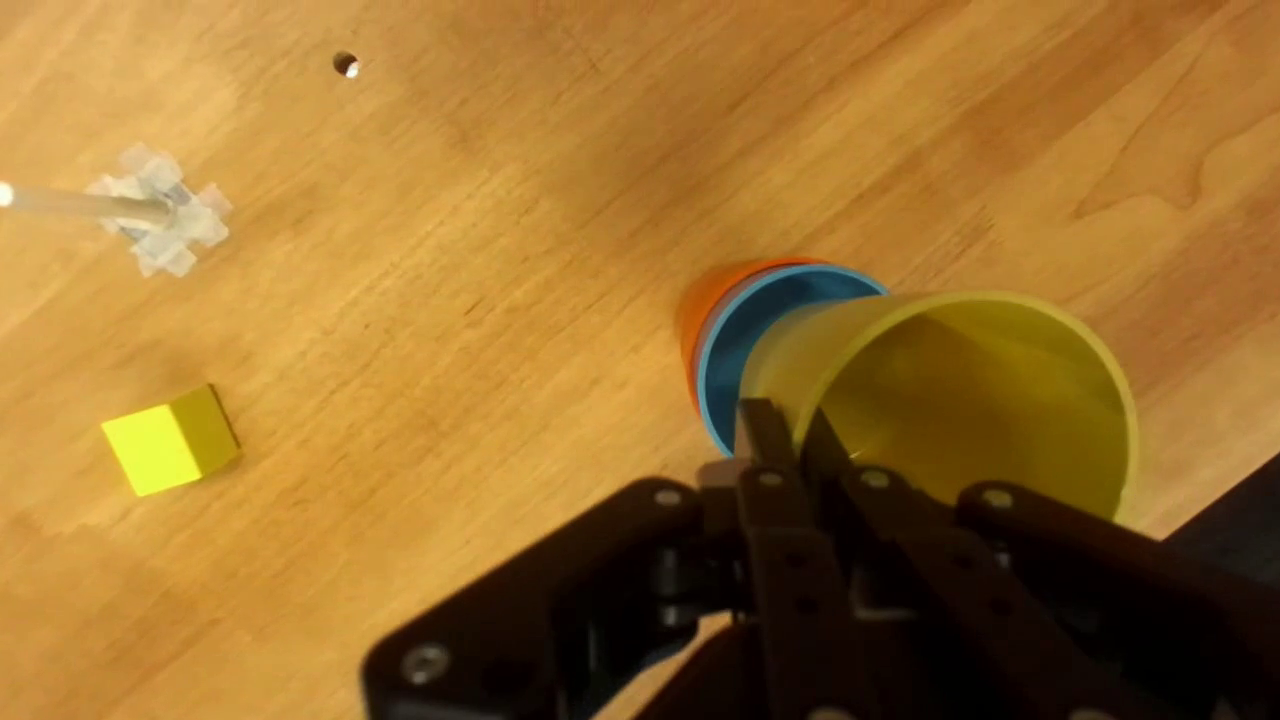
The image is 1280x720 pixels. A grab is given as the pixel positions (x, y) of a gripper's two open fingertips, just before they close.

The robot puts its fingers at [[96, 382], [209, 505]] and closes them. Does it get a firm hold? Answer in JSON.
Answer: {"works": true}

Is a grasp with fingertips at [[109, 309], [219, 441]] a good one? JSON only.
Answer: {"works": false, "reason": "finger_hits_object"}

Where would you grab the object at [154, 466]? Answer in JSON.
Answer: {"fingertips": [[136, 349], [249, 501]]}

